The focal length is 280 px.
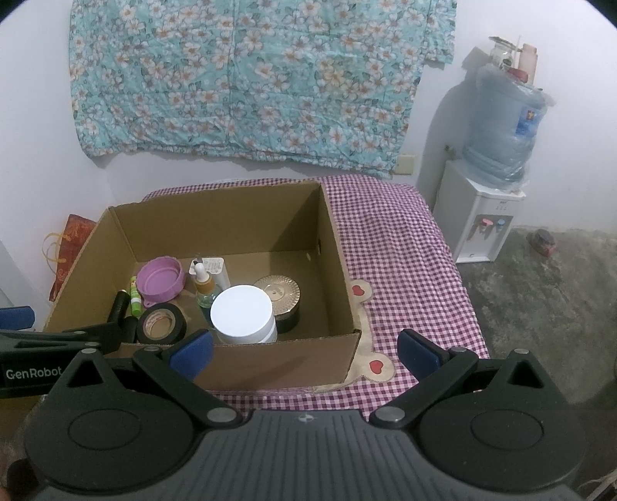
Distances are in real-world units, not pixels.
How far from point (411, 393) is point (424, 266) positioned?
1.156ft

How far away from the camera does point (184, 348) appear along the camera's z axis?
0.095 m

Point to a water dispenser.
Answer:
[497,185]

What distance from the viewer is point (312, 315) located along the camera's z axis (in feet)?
1.095

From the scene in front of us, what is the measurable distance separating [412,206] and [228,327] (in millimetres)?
393

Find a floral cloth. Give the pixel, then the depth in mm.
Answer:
(246, 77), 738 mm

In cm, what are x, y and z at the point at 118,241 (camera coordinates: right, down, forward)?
(-26.2, -3.2, 33.9)

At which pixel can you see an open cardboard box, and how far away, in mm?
(339, 269), 248 mm

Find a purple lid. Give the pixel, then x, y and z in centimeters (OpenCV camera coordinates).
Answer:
(160, 278), at (-19.7, 1.9, 35.3)

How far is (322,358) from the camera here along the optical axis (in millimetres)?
223

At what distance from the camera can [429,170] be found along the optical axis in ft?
3.245

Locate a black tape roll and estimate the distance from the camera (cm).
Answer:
[161,323], 30.9 cm

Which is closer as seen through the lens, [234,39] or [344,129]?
[234,39]

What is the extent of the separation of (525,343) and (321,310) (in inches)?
37.13

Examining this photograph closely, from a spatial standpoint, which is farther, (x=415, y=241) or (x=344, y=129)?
(x=344, y=129)

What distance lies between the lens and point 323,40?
0.669 metres

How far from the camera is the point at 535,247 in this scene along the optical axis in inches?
44.01

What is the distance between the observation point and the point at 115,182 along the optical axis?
94.2 cm

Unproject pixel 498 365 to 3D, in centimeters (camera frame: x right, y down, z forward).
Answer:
(6.1, 3.2, 7.2)

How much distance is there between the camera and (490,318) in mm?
888

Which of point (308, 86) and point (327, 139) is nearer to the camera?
point (308, 86)

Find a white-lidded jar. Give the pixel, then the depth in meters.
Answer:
[243,313], 0.218 meters

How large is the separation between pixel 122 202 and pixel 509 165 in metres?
1.459
